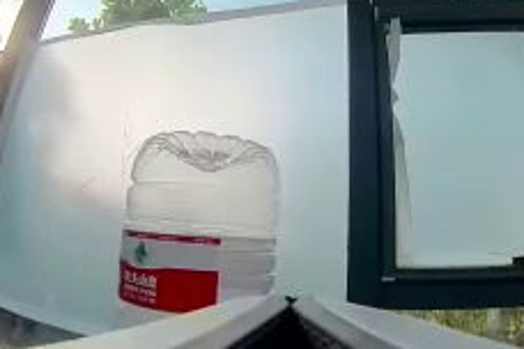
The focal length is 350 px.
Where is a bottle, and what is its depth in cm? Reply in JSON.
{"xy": [201, 221], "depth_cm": 43.2}
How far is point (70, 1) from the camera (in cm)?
156.5
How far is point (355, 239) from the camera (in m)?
0.864
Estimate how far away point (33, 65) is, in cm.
147.6
